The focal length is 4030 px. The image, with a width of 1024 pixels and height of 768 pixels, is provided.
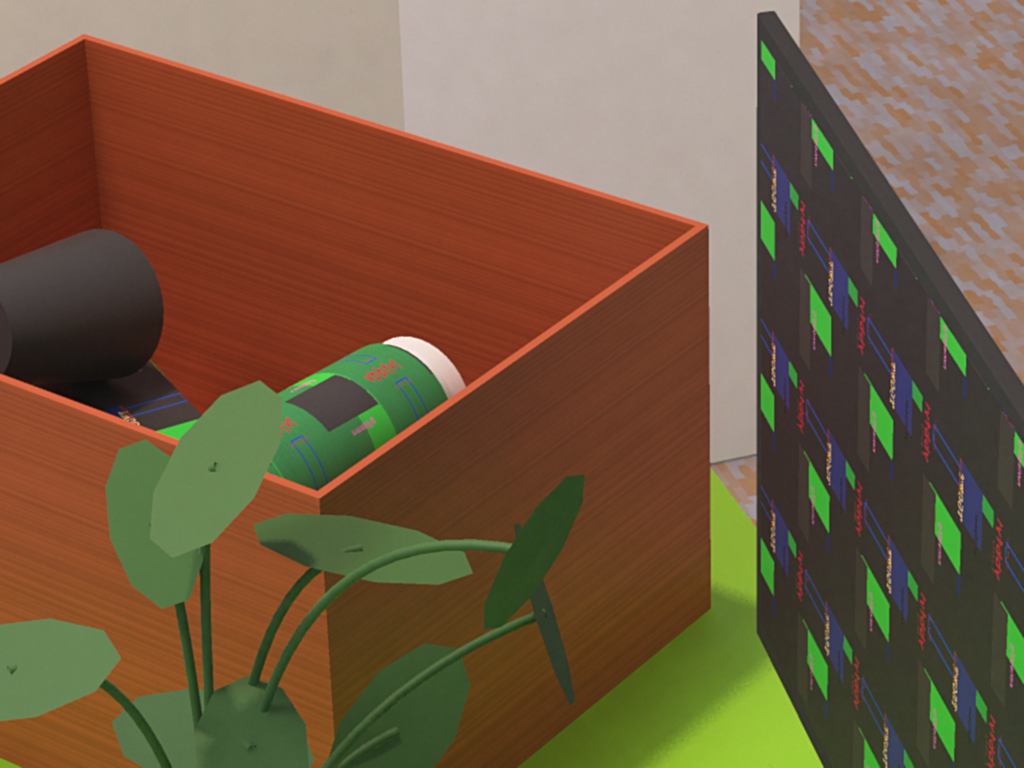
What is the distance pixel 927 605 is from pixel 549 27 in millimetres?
2025

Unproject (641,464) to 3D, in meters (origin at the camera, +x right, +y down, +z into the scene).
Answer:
(0.063, 0.039, 1.947)

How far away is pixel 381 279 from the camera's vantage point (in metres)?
2.081

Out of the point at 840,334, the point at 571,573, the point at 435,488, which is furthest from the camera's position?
the point at 571,573

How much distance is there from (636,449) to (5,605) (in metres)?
0.310

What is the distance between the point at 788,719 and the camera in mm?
1958

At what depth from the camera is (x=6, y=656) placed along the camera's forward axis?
1504mm

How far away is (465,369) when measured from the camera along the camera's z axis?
2.072 metres

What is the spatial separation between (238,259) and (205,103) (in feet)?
0.293

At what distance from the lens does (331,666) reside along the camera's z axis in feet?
5.817

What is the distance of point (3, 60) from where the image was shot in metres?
2.571

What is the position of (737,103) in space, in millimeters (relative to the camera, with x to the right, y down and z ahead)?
(203, -253, 3634)

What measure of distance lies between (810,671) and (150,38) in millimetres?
981

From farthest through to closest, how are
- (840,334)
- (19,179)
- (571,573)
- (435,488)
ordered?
(19,179)
(571,573)
(435,488)
(840,334)

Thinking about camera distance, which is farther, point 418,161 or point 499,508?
point 418,161

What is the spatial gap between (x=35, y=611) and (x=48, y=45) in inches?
30.22

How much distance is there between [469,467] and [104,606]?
0.182m

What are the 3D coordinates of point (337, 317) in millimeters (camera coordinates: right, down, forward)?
(-92, -35, 2114)

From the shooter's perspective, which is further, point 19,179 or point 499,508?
point 19,179

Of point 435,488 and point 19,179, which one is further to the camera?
point 19,179

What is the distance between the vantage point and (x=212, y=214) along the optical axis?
7.015 ft

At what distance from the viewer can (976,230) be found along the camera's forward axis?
4210mm

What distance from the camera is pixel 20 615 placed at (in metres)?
1.892
